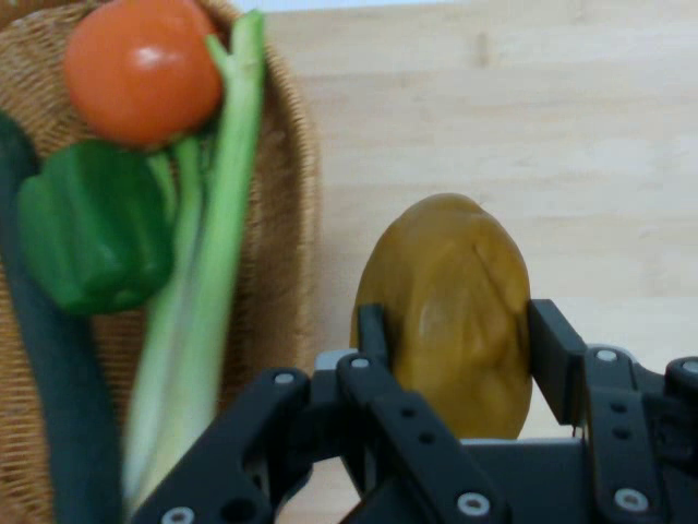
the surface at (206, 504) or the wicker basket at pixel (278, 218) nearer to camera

surface at (206, 504)

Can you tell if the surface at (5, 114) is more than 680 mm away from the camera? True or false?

False.

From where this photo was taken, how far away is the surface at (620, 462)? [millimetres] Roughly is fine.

102

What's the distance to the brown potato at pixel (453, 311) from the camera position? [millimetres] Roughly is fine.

178

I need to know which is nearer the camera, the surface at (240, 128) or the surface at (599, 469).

surface at (599, 469)

